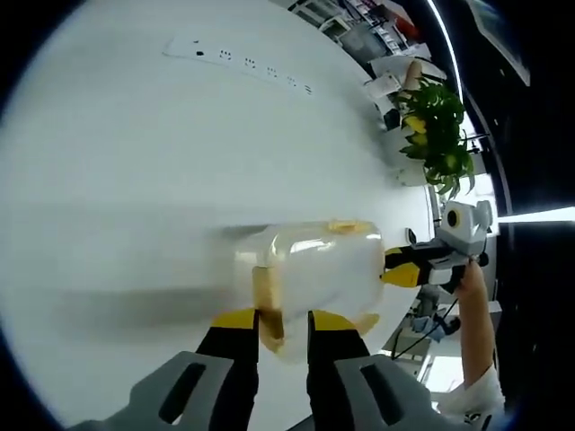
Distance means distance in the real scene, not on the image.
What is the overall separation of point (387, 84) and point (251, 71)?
2.010ft

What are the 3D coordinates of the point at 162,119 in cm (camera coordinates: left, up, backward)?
(12.0, 10.1, -13.8)

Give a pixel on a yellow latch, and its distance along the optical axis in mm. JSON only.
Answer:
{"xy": [267, 301], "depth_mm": 102}

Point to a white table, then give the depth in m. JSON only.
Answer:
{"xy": [135, 162], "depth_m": 0.122}

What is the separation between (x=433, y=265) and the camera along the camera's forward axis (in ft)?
0.56

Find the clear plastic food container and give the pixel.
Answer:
[310, 273]

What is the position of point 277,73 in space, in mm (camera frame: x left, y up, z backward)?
(12, 256, -252)

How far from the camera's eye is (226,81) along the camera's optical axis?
7.43 inches

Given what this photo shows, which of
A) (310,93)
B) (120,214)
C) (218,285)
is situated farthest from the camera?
(310,93)

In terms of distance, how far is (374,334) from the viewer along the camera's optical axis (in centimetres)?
34.7

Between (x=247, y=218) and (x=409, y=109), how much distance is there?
514mm

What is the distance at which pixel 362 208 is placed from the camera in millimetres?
350

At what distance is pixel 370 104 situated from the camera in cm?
56.2

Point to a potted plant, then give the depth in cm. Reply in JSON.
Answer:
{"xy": [436, 134], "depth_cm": 33.1}

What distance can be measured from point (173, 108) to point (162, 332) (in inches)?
8.47

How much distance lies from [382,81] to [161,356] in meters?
0.92

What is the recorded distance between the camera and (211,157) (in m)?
0.17

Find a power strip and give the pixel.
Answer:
(238, 56)

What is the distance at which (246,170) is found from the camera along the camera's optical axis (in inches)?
7.71

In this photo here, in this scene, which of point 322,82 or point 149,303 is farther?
point 322,82

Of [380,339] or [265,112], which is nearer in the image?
[265,112]

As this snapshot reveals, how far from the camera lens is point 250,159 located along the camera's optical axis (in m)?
0.20
